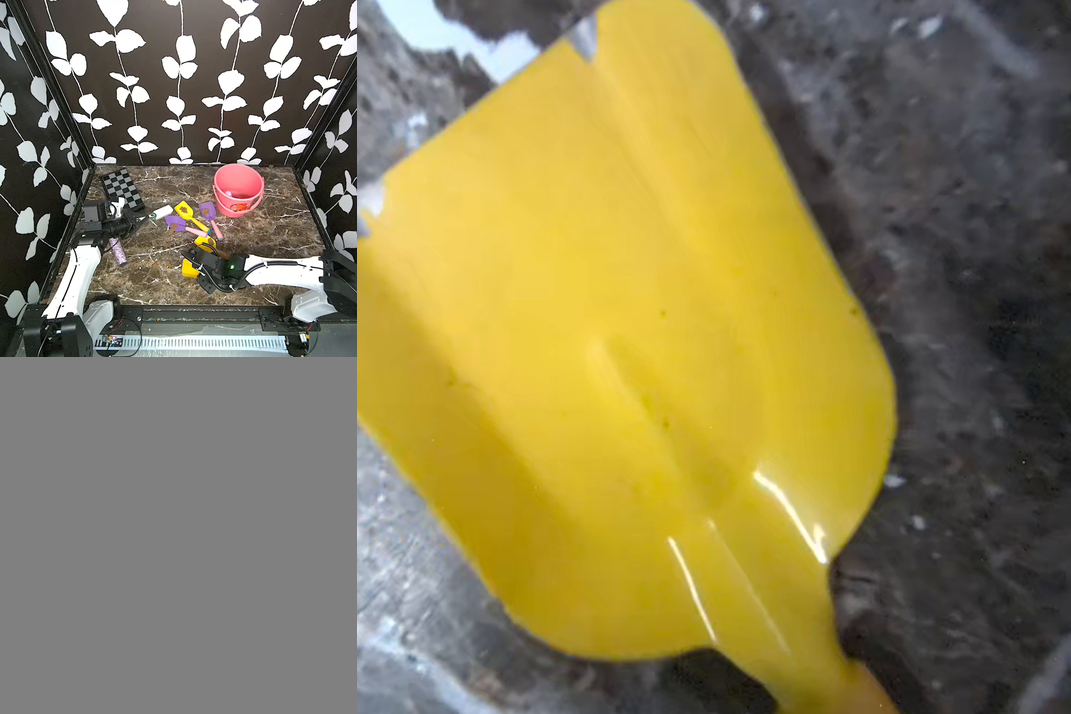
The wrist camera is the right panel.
What's the depth of the clean yellow flat-bladed trowel at pixel (x=593, y=339) in this frame?

roughly 106 mm

How far away does the point at (x=975, y=14) sit from the point where this was shot?

roughly 134 mm

What's the range from the camera to the point at (x=604, y=611)?

roughly 115 mm

what depth is the point at (x=625, y=307) at

roughly 107 mm

